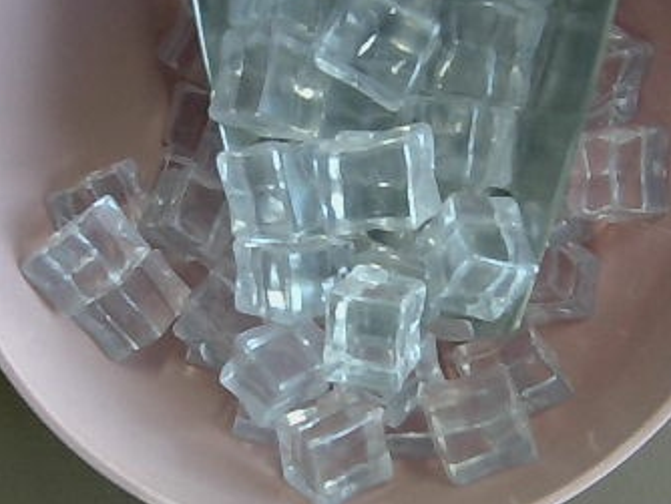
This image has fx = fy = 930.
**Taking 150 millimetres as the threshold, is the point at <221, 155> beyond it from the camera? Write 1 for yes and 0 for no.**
1

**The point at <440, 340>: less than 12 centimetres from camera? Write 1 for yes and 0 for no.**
0

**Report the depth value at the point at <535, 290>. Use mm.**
Approximately 274 millimetres

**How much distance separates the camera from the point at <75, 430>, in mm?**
Approximately 224 millimetres

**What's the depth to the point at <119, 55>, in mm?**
Approximately 283 millimetres

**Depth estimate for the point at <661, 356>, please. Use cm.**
Approximately 23.6 centimetres

